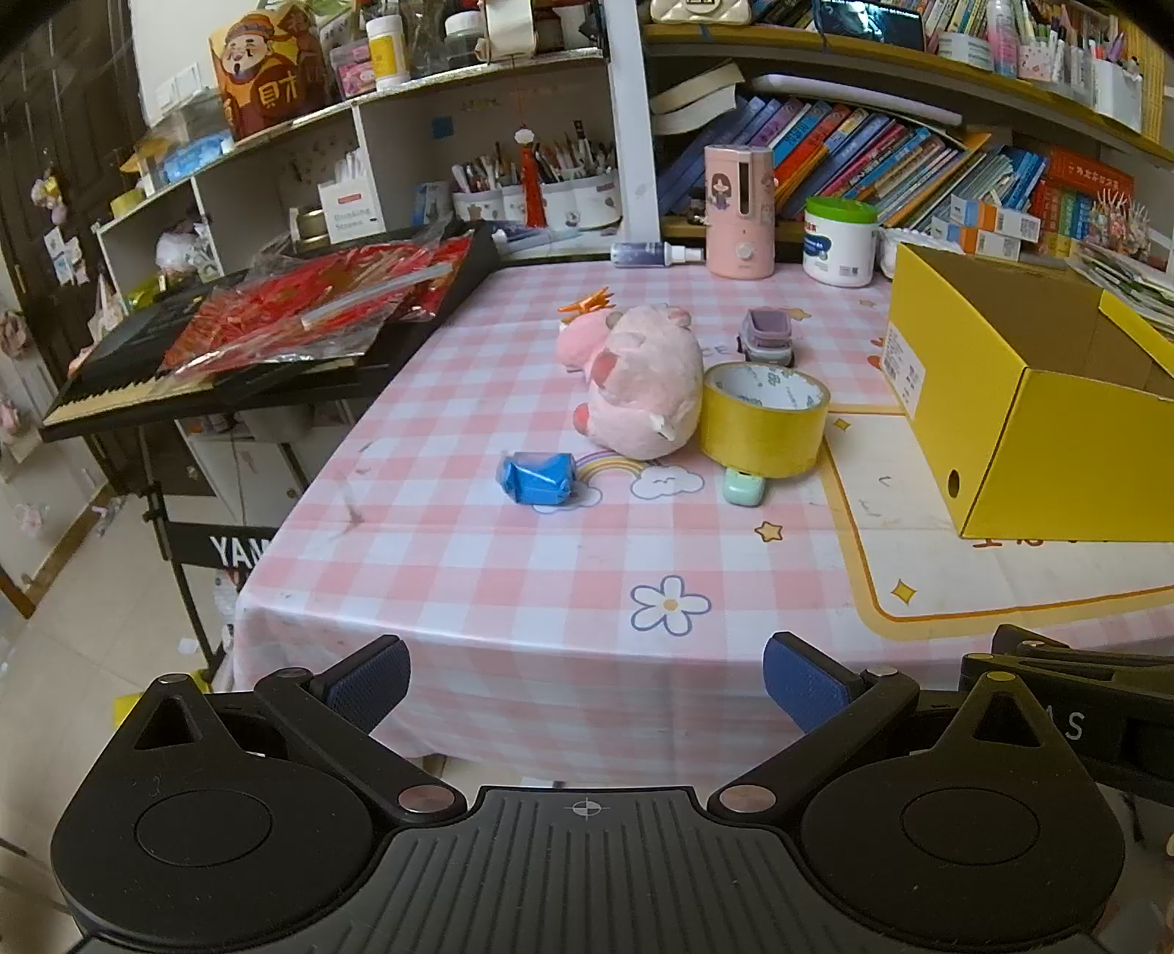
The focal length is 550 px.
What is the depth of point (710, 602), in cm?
27.3
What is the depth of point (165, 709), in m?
0.07
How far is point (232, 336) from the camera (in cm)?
55.3
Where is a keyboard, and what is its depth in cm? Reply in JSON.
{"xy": [132, 341], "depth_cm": 72.2}
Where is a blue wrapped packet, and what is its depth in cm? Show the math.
Location: (537, 478)
Opposite edges: (497, 478), (575, 480)
Size in pixels = sqrt((575 - 497)**2 + (480 - 478)**2) = 78 px
Physical size ~ 4.8 cm
Depth = focal length * physical size / size in pixels = 550 * 4.8 / 78 = 33.8 cm
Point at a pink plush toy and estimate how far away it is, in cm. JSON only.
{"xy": [638, 378], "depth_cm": 30.6}
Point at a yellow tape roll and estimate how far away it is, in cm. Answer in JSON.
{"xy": [763, 418], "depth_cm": 30.0}
